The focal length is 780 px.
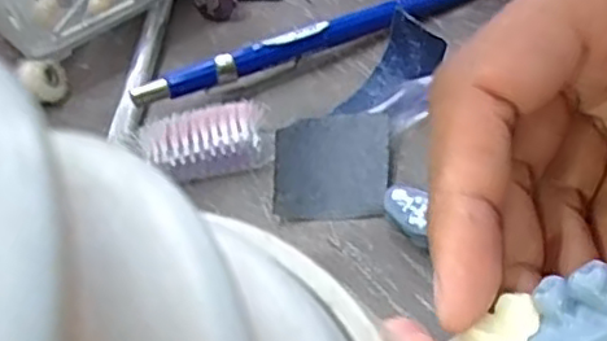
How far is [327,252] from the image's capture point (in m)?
0.212

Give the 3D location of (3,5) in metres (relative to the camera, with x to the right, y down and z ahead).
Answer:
(-0.098, -0.054, 0.258)

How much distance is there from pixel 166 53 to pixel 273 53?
46mm

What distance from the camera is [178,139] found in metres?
0.230

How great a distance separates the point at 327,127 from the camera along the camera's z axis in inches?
8.98

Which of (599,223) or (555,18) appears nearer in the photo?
(555,18)

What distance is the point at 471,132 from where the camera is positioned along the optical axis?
0.464 feet

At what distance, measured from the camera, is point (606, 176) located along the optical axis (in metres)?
0.176

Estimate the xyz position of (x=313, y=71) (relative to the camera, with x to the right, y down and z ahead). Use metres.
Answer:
(0.003, -0.033, 0.260)

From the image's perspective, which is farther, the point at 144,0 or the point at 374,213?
the point at 144,0

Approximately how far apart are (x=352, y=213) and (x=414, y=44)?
0.203 feet

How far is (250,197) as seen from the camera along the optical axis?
0.228 meters

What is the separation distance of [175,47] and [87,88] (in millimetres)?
34

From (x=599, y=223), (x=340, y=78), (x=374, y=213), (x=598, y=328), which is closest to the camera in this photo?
(x=598, y=328)

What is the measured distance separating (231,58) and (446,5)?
0.081m

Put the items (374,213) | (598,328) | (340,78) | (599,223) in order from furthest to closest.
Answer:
1. (340,78)
2. (374,213)
3. (599,223)
4. (598,328)

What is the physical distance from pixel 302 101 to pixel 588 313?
0.137 metres

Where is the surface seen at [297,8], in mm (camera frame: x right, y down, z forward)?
(-2, -59, 285)

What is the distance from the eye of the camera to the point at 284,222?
219 millimetres

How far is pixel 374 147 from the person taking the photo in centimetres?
22.5

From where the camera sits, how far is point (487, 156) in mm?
141

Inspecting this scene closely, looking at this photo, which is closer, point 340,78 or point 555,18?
point 555,18
